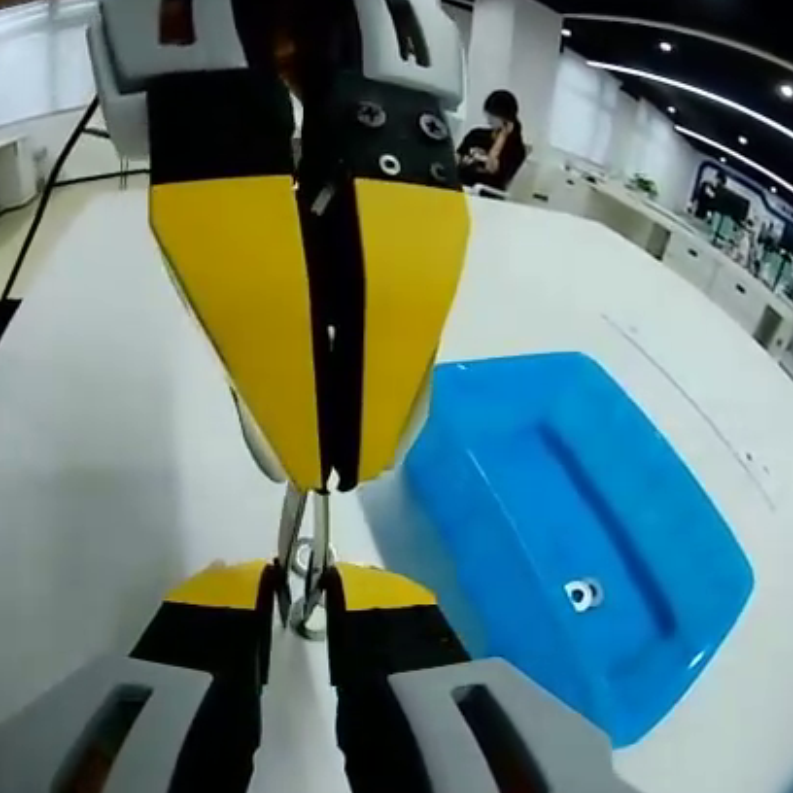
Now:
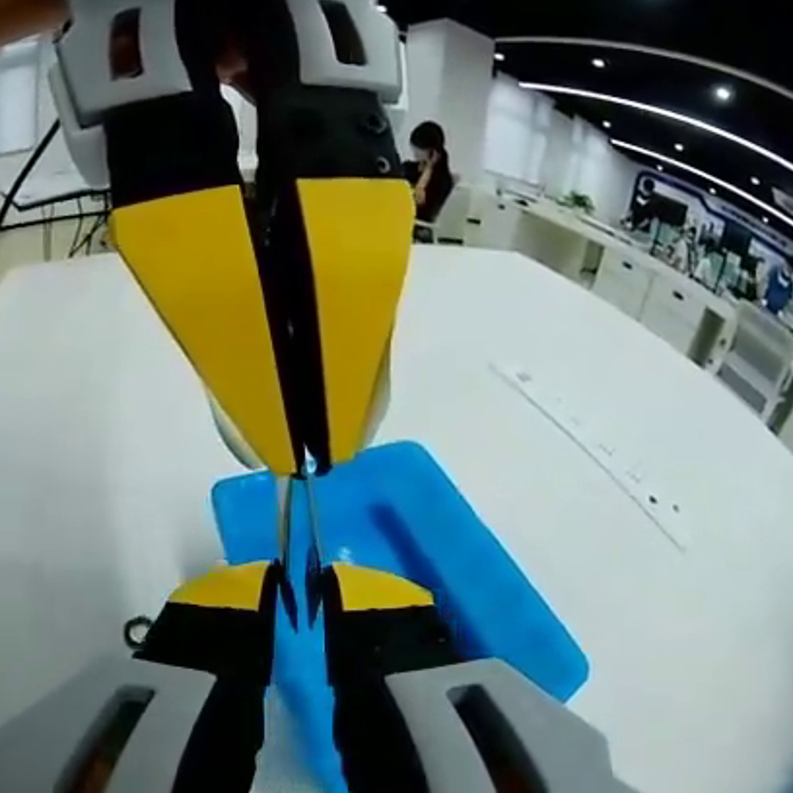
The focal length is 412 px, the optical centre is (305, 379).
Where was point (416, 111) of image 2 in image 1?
[487, 82]
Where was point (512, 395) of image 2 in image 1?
[626, 344]
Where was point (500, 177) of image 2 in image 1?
[566, 155]
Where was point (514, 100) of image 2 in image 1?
[581, 77]
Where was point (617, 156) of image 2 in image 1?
[681, 143]
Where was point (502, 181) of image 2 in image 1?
[569, 158]
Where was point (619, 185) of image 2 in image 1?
[682, 173]
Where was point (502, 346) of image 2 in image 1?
[607, 301]
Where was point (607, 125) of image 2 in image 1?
[672, 111]
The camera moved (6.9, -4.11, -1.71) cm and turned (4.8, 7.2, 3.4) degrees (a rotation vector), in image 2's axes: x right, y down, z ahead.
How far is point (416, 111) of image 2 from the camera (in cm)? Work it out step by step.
Match in image 1: (487, 82)
Lens distortion: too large to triangulate
Depth ~ 347.2 cm
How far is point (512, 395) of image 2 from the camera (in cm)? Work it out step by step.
Match in image 1: (626, 344)
Lens distortion: too large to triangulate
Depth ~ 38.0 cm
